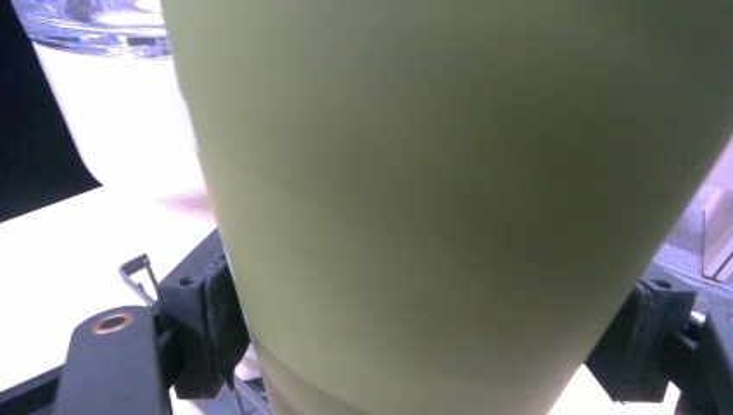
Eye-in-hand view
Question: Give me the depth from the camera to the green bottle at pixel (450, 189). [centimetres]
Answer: 4.1 cm.

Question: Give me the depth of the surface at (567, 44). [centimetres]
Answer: 3.3 cm.

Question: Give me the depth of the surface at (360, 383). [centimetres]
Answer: 6.4 cm.

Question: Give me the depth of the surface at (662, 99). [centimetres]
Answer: 3.5 cm.

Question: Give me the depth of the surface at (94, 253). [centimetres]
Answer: 38.2 cm.

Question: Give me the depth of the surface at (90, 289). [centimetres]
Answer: 34.3 cm.

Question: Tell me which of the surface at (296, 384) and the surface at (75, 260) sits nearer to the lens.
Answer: The surface at (296, 384).

